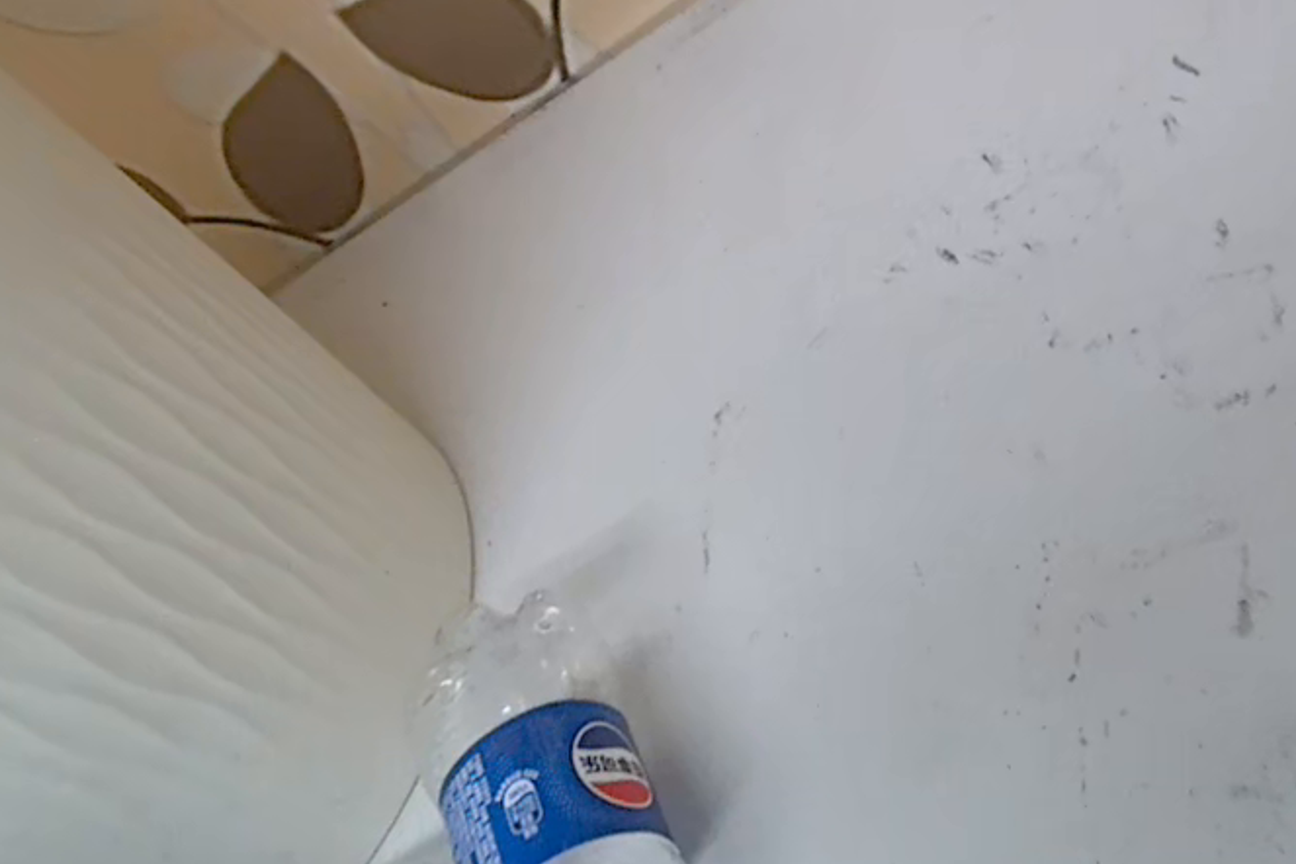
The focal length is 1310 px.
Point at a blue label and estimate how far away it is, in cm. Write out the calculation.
Position in the image: (542, 790)
Endpoints: (452, 847), (638, 751)
Size in pixels = √((638 − 452)² + (847 − 751)²) = 209 px
True size ≈ 5.4 cm
Depth = focal length × true size ÷ size in pixels = 1310 × 5.4 ÷ 209 = 33.8 cm
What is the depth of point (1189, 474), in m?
0.362
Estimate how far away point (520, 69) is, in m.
0.647
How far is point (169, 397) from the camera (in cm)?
38.0
